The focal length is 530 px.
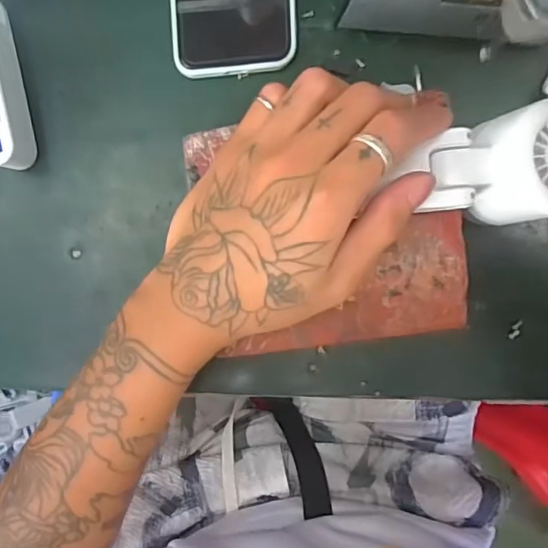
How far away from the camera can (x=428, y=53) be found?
0.344 meters

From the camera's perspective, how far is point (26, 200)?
1.077 feet

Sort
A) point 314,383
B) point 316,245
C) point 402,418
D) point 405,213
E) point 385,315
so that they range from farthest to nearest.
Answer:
point 402,418
point 314,383
point 385,315
point 405,213
point 316,245

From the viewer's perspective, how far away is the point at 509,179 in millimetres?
294

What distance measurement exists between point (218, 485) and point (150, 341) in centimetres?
24.8

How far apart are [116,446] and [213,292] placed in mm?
101

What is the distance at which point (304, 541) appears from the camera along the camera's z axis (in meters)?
0.395

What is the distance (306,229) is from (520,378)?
0.662 ft

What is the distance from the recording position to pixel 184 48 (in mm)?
330

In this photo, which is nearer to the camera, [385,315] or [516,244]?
[385,315]

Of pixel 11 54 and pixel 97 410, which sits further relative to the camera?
pixel 11 54

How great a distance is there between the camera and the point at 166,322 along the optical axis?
263 millimetres

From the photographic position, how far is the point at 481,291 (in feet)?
1.167

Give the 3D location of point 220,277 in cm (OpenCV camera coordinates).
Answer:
(-2.7, 0.2, 25.5)

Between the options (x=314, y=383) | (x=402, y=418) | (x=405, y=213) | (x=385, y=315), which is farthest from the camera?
(x=402, y=418)

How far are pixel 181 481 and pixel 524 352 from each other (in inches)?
11.85

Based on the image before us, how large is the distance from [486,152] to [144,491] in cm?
39.0

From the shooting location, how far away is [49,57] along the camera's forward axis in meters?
0.329

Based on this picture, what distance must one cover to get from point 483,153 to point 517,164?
17 mm

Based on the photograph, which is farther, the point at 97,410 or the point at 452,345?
the point at 452,345

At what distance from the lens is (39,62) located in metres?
0.328

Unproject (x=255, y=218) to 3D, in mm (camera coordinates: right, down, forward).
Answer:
(-10, -24, 246)

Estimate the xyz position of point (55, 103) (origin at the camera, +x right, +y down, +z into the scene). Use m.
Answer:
(-0.142, -0.110, 0.331)
